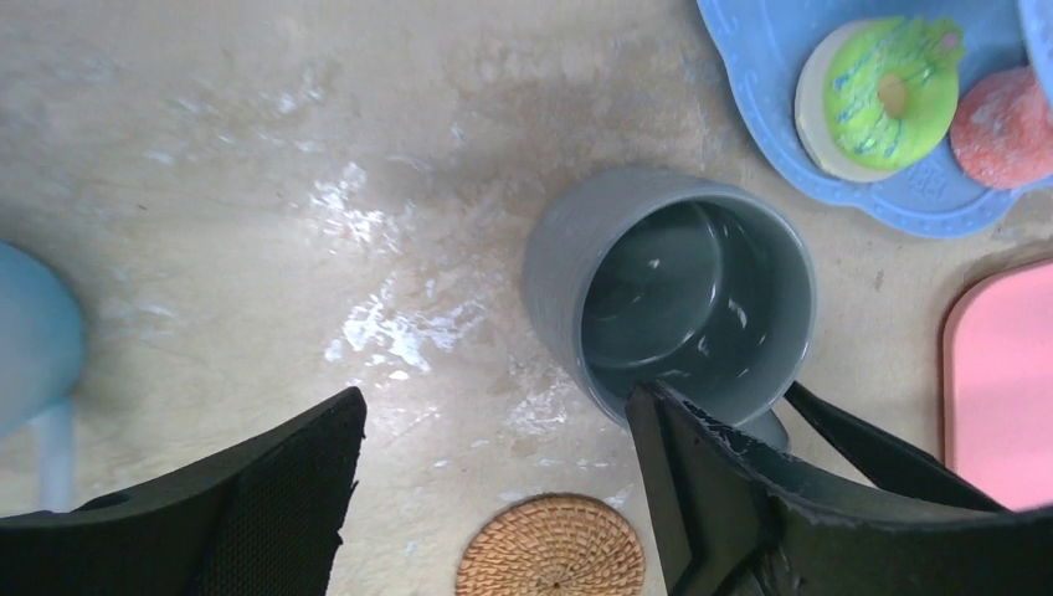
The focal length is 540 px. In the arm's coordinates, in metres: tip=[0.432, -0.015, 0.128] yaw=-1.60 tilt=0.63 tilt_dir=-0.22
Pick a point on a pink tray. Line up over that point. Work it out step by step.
Pink tray: at (1000, 322)
Spot straight below the gripper: (485, 305)
Offset right in the image ≈ 0.290 m
Offset up in the image ≈ -0.016 m
Image right, in the arm's axes = (cos(yaw), sin(yaw)) = (cos(-1.60), sin(-1.60)) = (-0.029, -1.000)
Image up, in the arm's axes = (-sin(yaw), cos(yaw)) = (1.000, -0.029)
Move = offset right · image right + offset up · image up = 0.290 · (-0.029, -1.000) + (-0.016) · (1.000, -0.029) = (-0.024, -0.290) m
New position = tip + move = (0.432, -0.015) + (-0.024, -0.290) = (0.408, -0.305) m
Distance to move = √((-0.024)² + (-0.290)²) = 0.291 m
Lined up before moving (within 0.02 m)? 0.291 ≥ 0.02, so no
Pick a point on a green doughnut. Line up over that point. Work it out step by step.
Green doughnut: at (889, 96)
Spot straight below the gripper: (485, 305)
Offset right in the image ≈ 0.166 m
Offset up in the image ≈ 0.094 m
Image right, in the arm's axes = (cos(yaw), sin(yaw)) = (cos(-1.60), sin(-1.60)) = (-0.029, -1.000)
Image up, in the arm's axes = (-sin(yaw), cos(yaw)) = (1.000, -0.029)
Move = offset right · image right + offset up · image up = 0.166 · (-0.029, -1.000) + 0.094 · (1.000, -0.029) = (0.089, -0.169) m
New position = tip + move = (0.432, -0.015) + (0.089, -0.169) = (0.521, -0.184) m
Distance to move = √(0.089² + (-0.169)²) = 0.191 m
Lined up before moving (within 0.02 m)? 0.191 ≥ 0.02, so no
